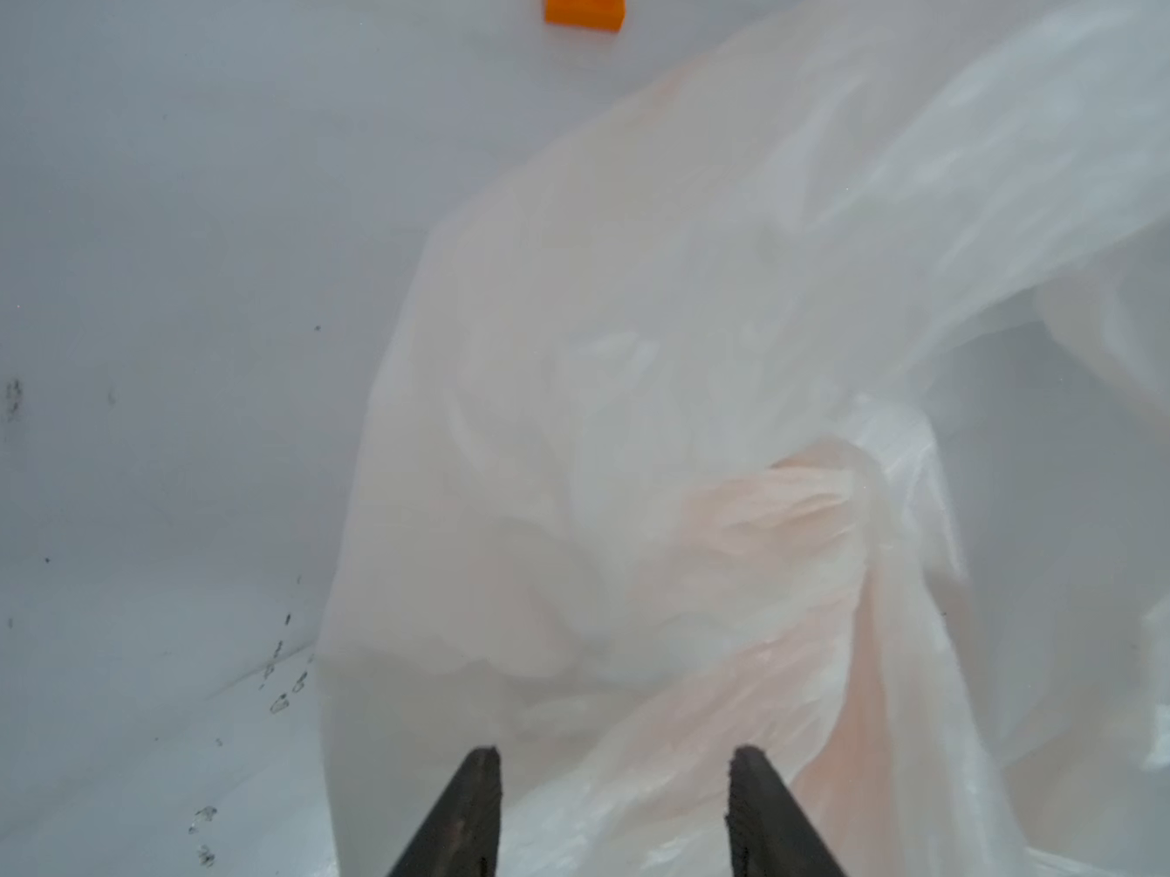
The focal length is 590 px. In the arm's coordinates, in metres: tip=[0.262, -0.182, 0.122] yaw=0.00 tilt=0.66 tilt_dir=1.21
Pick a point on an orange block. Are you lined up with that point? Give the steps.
Orange block: pixel (598, 9)
Spot straight below the gripper: (521, 658)
Error right in the image ≈ 0.024 m
Error up in the image ≈ 0.232 m
Image right, in the arm's axes = (cos(yaw), sin(yaw)) = (cos(0.00), sin(0.00)) = (1.000, 0.000)
Image up, in the arm's axes = (-sin(yaw), cos(yaw)) = (0.000, 1.000)
Move = error right · image right + error up · image up = 0.024 · (1.000, 0.000) + 0.232 · (0.000, 1.000) = (0.024, 0.232) m
Goal = tip + move = (0.262, -0.182) + (0.024, 0.232) = (0.286, 0.050) m
Length of the move = √(0.024² + 0.232²) = 0.233 m
Lined up (within 0.02 m)? 0.233 ≥ 0.02, so no
